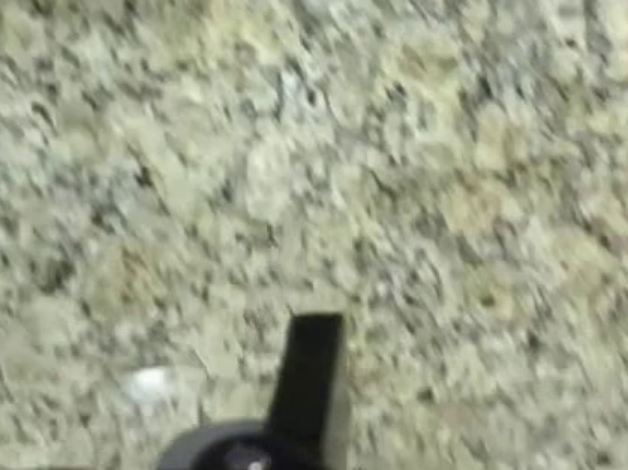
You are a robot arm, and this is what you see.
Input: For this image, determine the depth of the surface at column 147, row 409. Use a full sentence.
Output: The estimated depth of the surface at column 147, row 409 from the camera is 0.514 meters.
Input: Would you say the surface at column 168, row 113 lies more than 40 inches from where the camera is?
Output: Nope.
